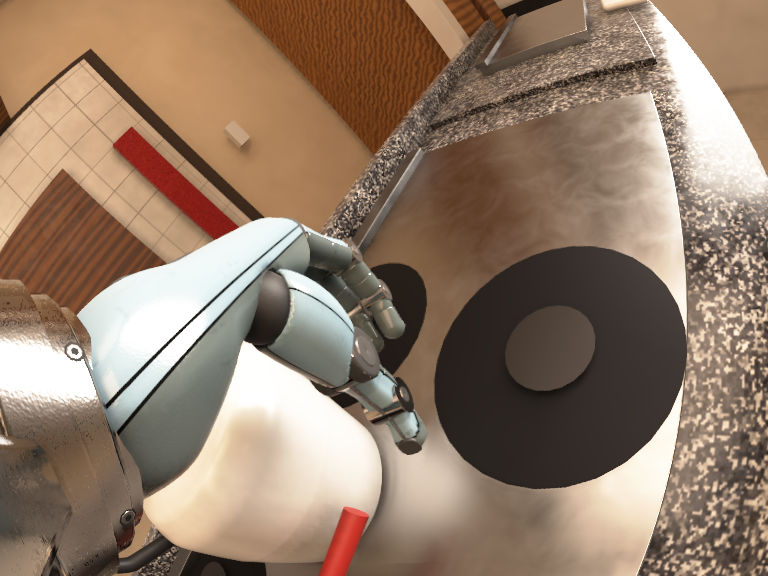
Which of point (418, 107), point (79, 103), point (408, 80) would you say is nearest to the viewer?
point (418, 107)

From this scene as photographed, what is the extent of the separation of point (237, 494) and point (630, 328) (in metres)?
0.34

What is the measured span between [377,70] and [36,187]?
1728 mm

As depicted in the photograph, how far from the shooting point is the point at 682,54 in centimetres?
43.0

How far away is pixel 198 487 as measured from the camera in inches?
7.43

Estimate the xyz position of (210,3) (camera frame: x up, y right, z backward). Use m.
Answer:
(1.681, -1.025, -1.409)

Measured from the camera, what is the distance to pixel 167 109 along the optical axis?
1.35 metres

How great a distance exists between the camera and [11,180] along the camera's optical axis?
78.6 centimetres

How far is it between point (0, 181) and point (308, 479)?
5.488ft

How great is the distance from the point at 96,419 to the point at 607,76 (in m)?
0.88

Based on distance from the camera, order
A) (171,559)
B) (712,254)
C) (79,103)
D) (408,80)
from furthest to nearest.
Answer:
(408,80)
(79,103)
(171,559)
(712,254)

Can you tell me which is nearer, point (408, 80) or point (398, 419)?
point (398, 419)

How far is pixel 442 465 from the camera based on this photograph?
297 mm

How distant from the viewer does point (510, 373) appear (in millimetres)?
306

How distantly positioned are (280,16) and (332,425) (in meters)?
2.09

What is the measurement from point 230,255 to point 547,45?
3.530 ft

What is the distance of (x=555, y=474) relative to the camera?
0.743ft

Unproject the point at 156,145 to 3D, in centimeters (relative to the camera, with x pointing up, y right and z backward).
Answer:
(63.3, -101.1, -124.3)

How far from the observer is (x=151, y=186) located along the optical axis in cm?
124.3

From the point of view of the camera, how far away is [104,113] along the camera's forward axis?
41.47 inches

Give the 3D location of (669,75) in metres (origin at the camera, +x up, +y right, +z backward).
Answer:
(0.411, 0.552, -0.428)

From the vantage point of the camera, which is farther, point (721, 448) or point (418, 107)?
point (418, 107)

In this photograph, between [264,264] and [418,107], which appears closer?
[264,264]
